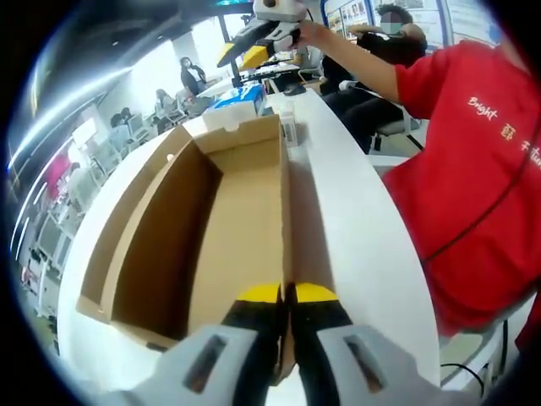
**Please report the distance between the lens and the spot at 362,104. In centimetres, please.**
79.2 cm from the camera.

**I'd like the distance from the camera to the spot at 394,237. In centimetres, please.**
The spot at 394,237 sits about 18.1 cm away.

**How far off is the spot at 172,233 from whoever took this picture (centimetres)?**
The depth is 19.4 cm.

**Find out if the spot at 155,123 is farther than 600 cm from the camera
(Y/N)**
N

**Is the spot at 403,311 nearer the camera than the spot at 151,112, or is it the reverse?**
The closer one is the spot at 403,311.

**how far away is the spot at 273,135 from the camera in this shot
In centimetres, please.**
Close to 27.4 cm.

